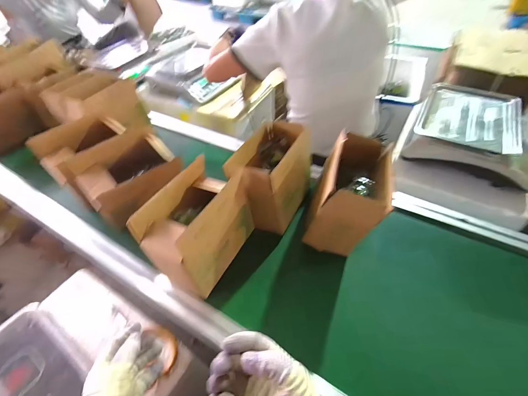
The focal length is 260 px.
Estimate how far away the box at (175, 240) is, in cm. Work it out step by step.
Opposite edges: (151, 262), (240, 173)
Real size ≈ 23.7 cm
Size in the image = √((240 − 151)² + (262 − 173)²) = 126 px
Distance from the camera = focal length × real size ÷ size in the image = 260 × 23.7 ÷ 126 = 48.9 cm
